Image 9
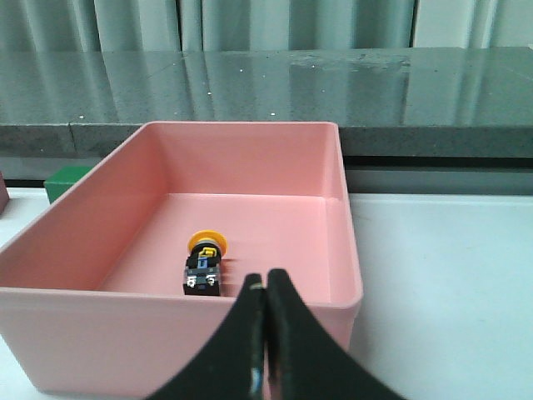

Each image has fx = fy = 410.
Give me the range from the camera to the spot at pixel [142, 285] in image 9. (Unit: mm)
385 mm
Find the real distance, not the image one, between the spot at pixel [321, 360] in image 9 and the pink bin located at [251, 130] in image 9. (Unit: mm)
447 mm
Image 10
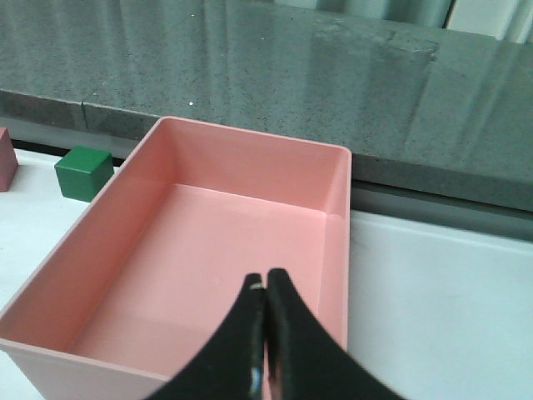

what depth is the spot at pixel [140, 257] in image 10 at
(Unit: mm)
455 mm
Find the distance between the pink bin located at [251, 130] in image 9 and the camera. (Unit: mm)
505 mm
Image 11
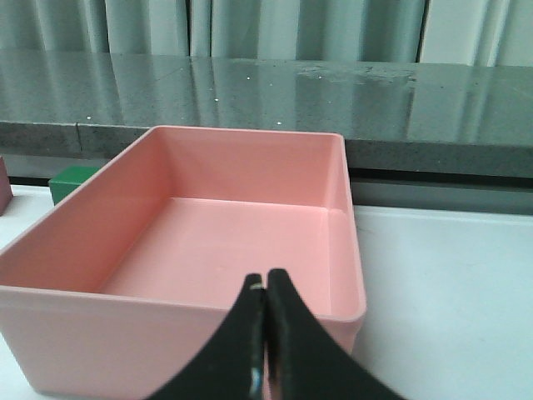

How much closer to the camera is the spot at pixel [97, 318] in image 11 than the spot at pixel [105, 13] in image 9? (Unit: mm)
843 mm
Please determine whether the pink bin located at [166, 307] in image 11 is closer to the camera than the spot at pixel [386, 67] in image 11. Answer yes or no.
yes
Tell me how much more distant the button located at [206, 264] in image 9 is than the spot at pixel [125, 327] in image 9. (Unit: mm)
112 mm
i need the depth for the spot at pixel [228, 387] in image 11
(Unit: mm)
63 mm
